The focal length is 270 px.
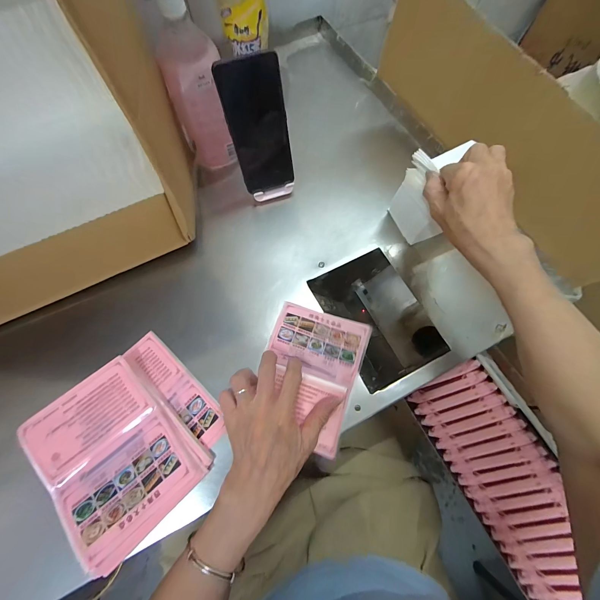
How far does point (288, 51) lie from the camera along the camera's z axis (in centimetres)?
56.1

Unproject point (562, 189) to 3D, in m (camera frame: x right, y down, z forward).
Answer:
(0.309, -0.131, 0.322)

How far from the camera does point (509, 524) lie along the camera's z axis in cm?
35.8

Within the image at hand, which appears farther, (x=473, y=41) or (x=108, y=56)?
(x=473, y=41)

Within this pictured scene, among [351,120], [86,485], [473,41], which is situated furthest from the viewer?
[351,120]

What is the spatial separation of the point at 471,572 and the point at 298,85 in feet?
4.435

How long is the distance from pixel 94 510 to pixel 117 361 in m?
0.148

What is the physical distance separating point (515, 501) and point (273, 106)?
1.977 ft

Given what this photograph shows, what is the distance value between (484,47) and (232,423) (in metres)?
0.534

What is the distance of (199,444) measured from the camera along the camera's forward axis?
30.9 centimetres

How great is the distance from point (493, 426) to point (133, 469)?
449 mm

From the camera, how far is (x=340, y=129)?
1.625 feet

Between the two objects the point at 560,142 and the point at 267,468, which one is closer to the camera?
the point at 267,468

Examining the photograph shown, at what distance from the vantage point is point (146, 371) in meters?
0.345

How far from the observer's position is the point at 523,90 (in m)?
0.320

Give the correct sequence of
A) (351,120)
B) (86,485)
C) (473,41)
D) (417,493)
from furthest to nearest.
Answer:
(351,120), (417,493), (473,41), (86,485)

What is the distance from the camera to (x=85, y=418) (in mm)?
309

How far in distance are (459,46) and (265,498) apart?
0.579m

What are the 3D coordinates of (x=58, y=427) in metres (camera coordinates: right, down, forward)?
(-0.267, 0.141, 0.302)

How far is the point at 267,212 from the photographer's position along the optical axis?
0.452 m

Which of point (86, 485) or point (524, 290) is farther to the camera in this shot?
point (86, 485)

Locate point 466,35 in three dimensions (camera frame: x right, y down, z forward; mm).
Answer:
(210, -332, 342)

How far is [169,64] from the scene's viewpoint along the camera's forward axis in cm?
34.2
